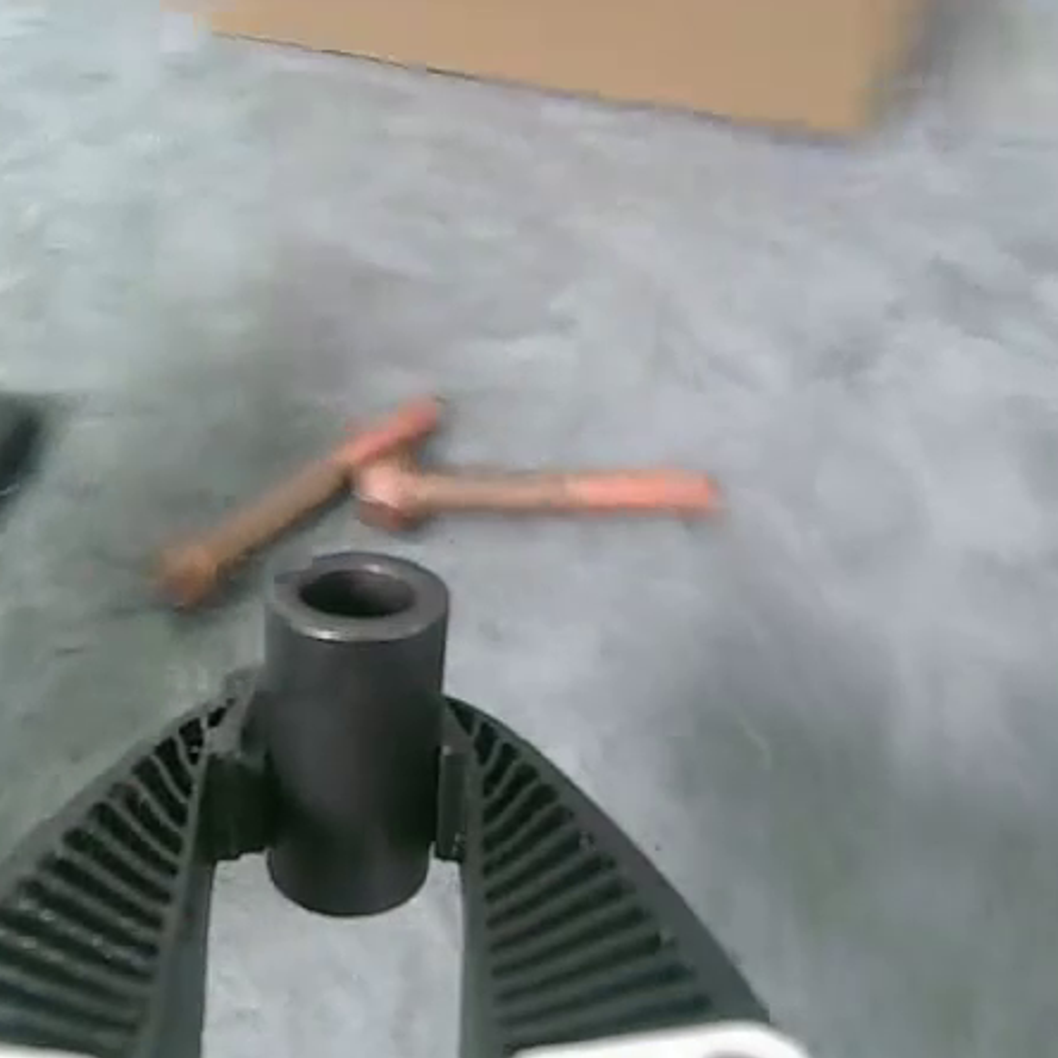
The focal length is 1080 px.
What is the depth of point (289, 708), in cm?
11.5
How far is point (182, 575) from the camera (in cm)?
23.2
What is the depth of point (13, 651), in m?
0.249
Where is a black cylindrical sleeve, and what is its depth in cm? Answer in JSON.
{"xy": [353, 680], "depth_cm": 11.1}
